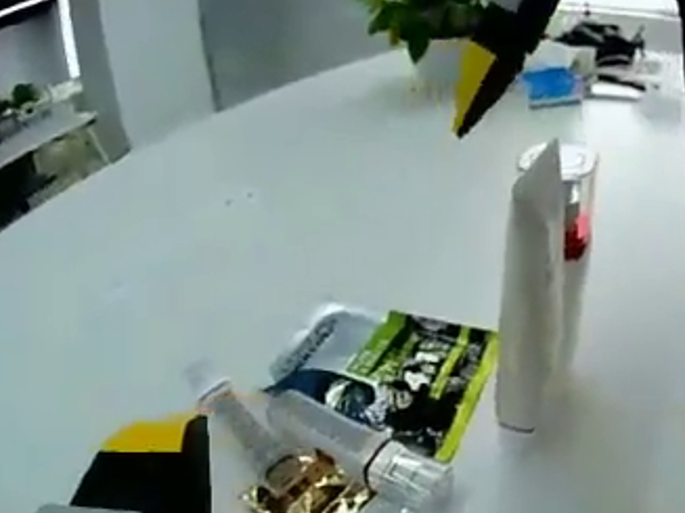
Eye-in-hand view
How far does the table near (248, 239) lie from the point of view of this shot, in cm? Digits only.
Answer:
52.0
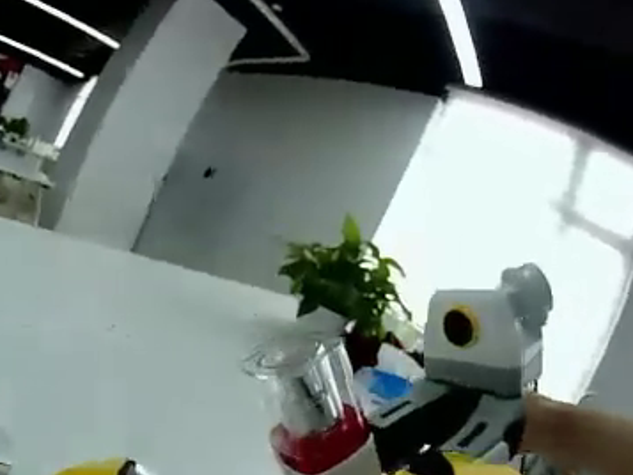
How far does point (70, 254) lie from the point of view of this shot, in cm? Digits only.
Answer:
75.2
